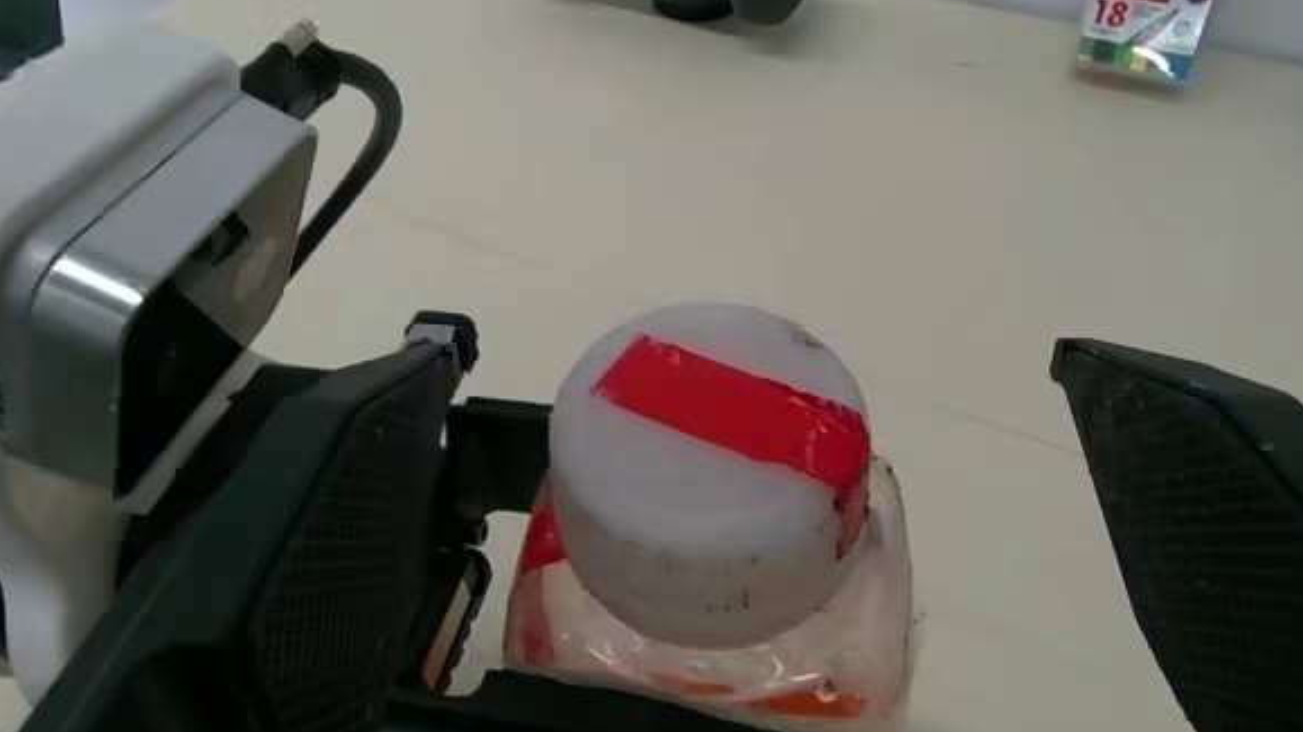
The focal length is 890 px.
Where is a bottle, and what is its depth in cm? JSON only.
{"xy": [716, 548], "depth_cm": 9.9}
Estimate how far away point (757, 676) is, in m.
0.110
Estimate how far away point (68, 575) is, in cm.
11.6
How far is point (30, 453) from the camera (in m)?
0.106
